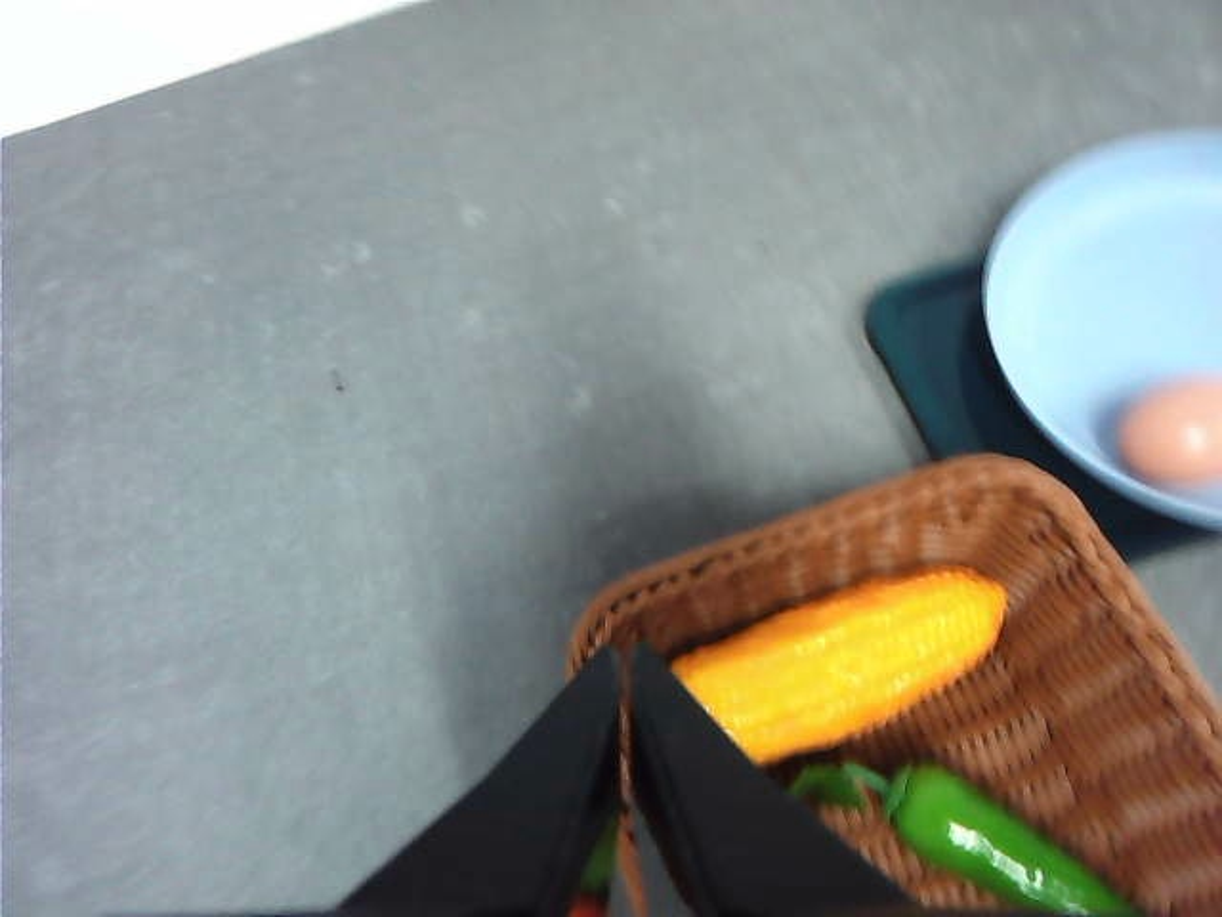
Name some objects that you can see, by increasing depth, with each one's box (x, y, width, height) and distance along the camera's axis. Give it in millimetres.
- green chili pepper: [842, 764, 298, 151], 294 mm
- yellow corn: [672, 567, 334, 197], 305 mm
- brown wicker basket: [569, 457, 653, 458], 318 mm
- pink egg: [1119, 376, 103, 109], 354 mm
- light blue plate: [983, 130, 239, 399], 432 mm
- dark green tray: [865, 262, 346, 296], 434 mm

